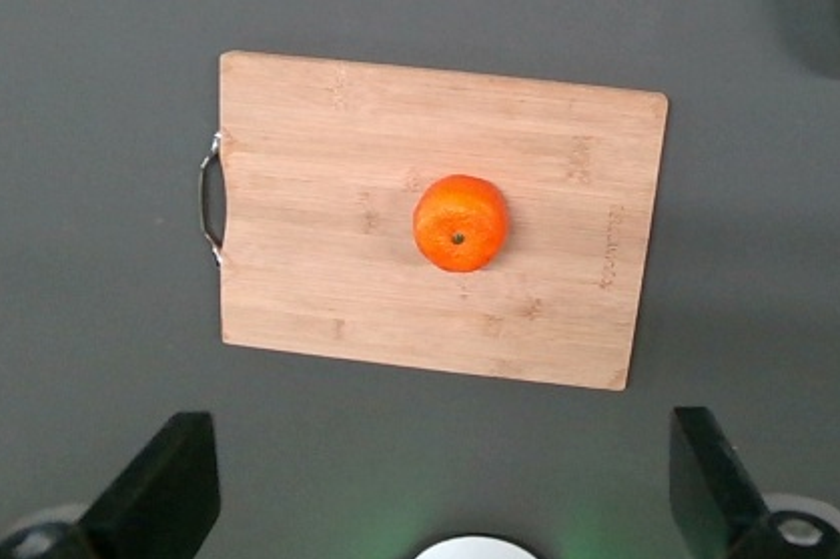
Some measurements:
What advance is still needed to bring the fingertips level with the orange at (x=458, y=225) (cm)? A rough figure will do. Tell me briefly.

Estimated 37 centimeters.

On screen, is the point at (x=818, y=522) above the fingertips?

No.

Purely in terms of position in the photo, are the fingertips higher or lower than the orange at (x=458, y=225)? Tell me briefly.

In the photo, the fingertips appear lower than the orange at (x=458, y=225).

